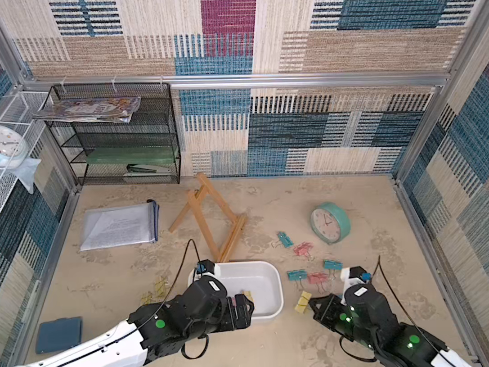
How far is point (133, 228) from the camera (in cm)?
108.2
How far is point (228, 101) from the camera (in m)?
1.029
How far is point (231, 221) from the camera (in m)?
1.045
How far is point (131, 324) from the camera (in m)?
0.535
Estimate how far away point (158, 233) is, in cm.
107.6
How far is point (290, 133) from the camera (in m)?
1.127
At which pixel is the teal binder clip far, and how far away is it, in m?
(285, 240), 1.044 m
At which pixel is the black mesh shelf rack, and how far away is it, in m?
(98, 152), 1.116 m
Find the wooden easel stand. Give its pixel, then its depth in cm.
(194, 197), 87.4 cm
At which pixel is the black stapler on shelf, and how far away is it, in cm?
(133, 170), 112.7 cm
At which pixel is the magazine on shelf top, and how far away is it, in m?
(111, 109), 0.879 m
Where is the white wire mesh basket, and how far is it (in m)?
(5, 146), 0.768 m
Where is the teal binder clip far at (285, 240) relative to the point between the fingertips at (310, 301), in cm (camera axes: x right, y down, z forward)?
-1.7, -12.4, 23.5
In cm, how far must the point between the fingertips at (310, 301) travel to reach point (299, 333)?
12.6
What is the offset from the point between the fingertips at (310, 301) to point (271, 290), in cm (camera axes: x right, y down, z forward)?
-7.3, 0.4, 13.5
